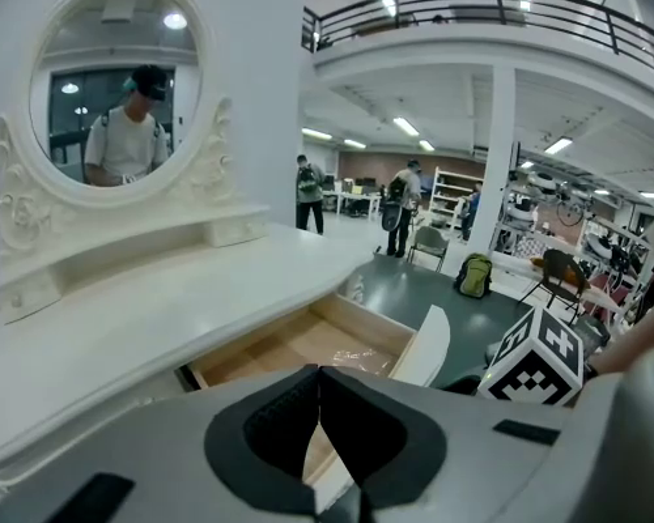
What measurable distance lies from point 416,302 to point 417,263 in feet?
4.582

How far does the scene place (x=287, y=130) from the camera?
2.330 feet

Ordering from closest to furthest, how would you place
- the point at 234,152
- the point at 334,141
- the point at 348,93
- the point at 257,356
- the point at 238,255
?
the point at 257,356, the point at 238,255, the point at 234,152, the point at 348,93, the point at 334,141

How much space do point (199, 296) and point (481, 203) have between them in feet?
8.001

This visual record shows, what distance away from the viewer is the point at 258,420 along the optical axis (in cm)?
5.4

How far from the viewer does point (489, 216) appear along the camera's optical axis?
1703mm

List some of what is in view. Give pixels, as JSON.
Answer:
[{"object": "oval mirror", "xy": [119, 96]}]

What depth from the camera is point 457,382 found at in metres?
0.210

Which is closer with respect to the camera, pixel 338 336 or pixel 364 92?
pixel 338 336

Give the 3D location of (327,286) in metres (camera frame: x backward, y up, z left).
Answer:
(-0.358, -0.047, -0.001)

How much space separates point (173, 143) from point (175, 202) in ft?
0.528

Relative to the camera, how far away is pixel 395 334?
1.195 ft

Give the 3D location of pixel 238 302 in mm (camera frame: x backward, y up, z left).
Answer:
(-278, -62, 134)

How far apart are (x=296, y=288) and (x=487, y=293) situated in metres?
2.338

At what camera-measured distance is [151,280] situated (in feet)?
1.005

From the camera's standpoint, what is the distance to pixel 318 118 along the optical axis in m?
4.065

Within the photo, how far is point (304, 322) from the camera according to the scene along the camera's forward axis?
450 millimetres
